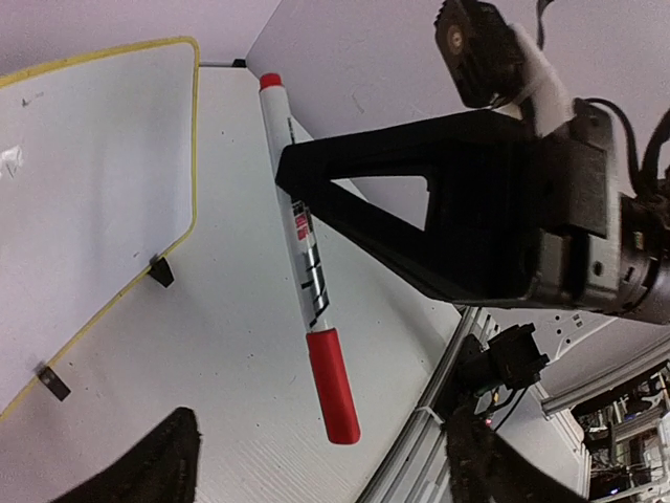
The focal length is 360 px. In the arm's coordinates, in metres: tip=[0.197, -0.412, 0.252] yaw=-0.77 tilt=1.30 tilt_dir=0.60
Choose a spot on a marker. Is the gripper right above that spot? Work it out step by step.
Marker: pixel (327, 361)
Where the gripper would land: (160, 475)
Offset right in the image ≈ 0.000 m
Offset up in the image ≈ 0.023 m
Image right, in the arm's axes = (cos(yaw), sin(yaw)) = (cos(-0.77), sin(-0.77)) = (0.718, -0.696)
Image up, in the arm's axes = (-sin(yaw), cos(yaw)) = (0.696, 0.718)
Move = offset right × image right + offset up × image up = 0.000 × (0.718, -0.696) + 0.023 × (0.696, 0.718) = (0.016, 0.017) m
Goal = tip + move = (0.197, -0.412) + (0.016, 0.017) = (0.213, -0.395) m
Distance to move = √(0.016² + 0.017²) = 0.023 m
Lined up (within 0.02 m)? 0.023 ≥ 0.02, so no
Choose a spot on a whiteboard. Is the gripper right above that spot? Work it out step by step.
Whiteboard: pixel (98, 125)
Where the gripper would land: (160, 475)
Offset right in the image ≈ -0.137 m
Offset up in the image ≈ 0.164 m
Image right, in the arm's axes = (cos(yaw), sin(yaw)) = (cos(-0.77), sin(-0.77)) = (0.718, -0.696)
Image up, in the arm's axes = (-sin(yaw), cos(yaw)) = (0.696, 0.718)
Move = offset right × image right + offset up × image up = -0.137 × (0.718, -0.696) + 0.164 × (0.696, 0.718) = (0.016, 0.213) m
Goal = tip + move = (0.197, -0.412) + (0.016, 0.213) = (0.213, -0.199) m
Distance to move = √(0.016² + 0.213²) = 0.214 m
Lined up (within 0.02 m)? 0.214 ≥ 0.02, so no
